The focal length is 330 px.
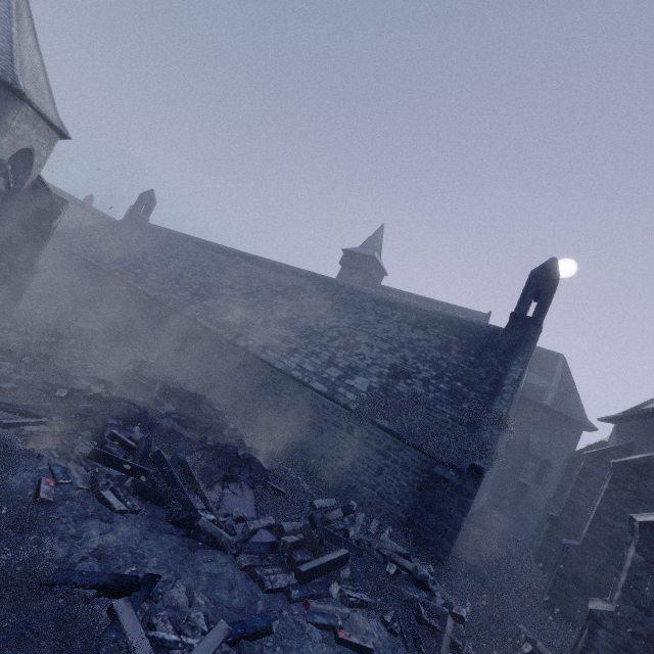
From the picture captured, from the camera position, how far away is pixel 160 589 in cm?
484

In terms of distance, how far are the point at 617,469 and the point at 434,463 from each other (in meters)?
5.17

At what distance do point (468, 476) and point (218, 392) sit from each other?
36.9ft

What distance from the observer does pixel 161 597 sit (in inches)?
188

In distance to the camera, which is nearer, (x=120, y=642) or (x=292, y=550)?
(x=120, y=642)

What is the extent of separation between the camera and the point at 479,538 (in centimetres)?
1318

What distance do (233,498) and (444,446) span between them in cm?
641

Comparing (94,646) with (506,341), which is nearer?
(94,646)

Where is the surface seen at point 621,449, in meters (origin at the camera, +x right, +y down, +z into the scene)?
(11.54, 4.78, 12.80)

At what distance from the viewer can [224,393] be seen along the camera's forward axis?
15453mm

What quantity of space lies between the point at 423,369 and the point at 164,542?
35.2 feet

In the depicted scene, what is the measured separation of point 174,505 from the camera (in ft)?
22.7

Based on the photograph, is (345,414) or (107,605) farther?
(345,414)

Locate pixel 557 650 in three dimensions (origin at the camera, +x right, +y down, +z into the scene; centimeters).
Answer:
(544, 763, 772)

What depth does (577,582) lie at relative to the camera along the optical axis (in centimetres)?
930

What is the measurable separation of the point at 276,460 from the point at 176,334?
10757 mm

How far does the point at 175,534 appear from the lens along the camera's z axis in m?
6.20

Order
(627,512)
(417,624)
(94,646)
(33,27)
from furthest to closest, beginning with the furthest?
1. (33,27)
2. (627,512)
3. (417,624)
4. (94,646)

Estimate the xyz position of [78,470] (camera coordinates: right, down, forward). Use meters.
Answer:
(-4.96, 2.86, 6.52)

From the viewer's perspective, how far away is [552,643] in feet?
25.5

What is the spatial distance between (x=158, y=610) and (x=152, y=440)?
14.3ft

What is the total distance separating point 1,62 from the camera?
9945 millimetres

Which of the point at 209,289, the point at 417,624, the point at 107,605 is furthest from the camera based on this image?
the point at 209,289
